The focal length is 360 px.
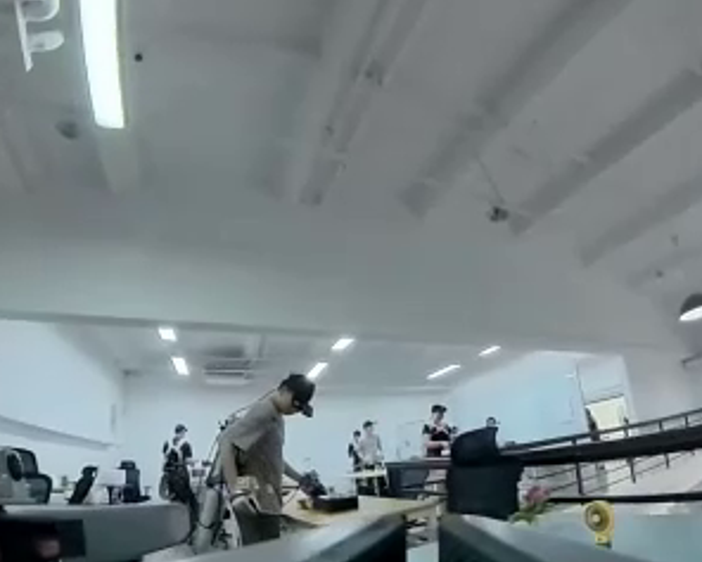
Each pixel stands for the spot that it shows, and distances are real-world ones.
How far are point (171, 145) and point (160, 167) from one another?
0.28 meters

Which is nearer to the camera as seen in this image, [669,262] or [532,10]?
[532,10]

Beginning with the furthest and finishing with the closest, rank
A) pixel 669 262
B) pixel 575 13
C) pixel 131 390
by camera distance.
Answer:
pixel 131 390 → pixel 669 262 → pixel 575 13

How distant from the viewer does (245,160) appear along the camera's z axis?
3035 millimetres

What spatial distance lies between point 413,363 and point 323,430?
1.67 metres

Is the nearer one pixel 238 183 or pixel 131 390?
pixel 238 183

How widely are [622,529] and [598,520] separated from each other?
0.30 metres

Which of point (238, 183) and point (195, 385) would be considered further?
point (195, 385)

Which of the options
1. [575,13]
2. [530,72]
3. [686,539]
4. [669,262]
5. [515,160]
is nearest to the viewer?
[686,539]

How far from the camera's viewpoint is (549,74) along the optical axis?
7.116 feet

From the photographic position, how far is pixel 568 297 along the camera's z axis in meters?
4.14

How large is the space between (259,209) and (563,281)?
148.85 inches

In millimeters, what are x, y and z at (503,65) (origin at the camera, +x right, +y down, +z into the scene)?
(1044, -1624, 2320)

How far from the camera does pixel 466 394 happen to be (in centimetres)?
518.8

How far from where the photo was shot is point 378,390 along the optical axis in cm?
540.8

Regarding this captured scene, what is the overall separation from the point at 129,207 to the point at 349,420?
3976 millimetres

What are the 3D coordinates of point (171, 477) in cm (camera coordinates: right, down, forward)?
(-248.7, 250.4, 423.1)

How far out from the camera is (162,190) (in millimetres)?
3091

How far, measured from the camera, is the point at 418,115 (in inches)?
109.23

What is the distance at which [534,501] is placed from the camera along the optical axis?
2.871 feet

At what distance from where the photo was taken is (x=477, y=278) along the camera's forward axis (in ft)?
12.37

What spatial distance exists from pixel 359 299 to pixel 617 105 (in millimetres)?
2917

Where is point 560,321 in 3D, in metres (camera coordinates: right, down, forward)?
(2.602, 0.455, 3.951)
